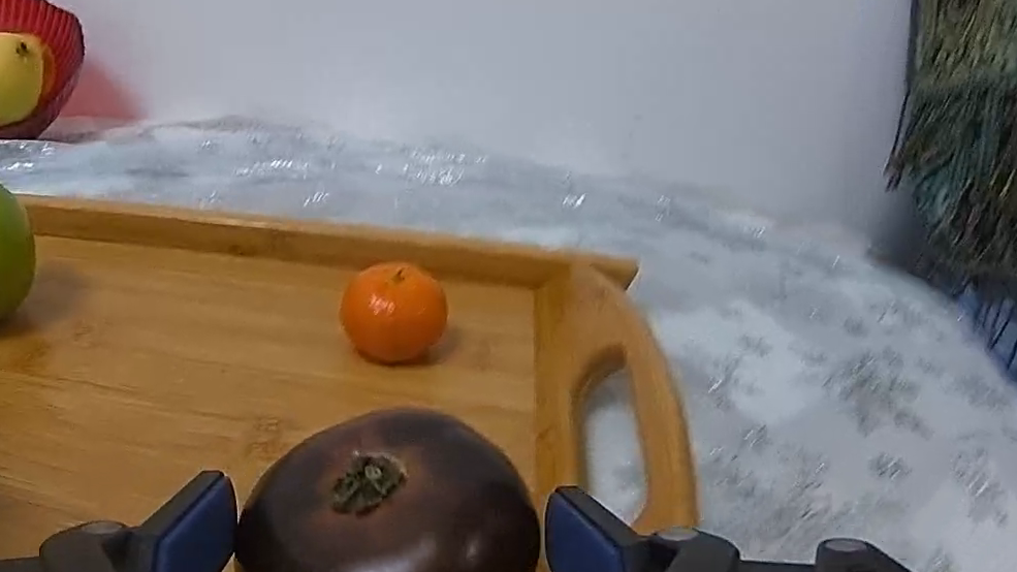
Pushing the dark purple fruit seen at x=388, y=546 to the orange seen at x=393, y=309 moves it, in depth from the camera, farther
the wooden tray seen at x=170, y=346 is the destination; in depth from the camera, the dark purple fruit seen at x=388, y=546 goes farther
direction to move the wooden tray seen at x=170, y=346 to reach the dark purple fruit seen at x=388, y=546, left or right: right
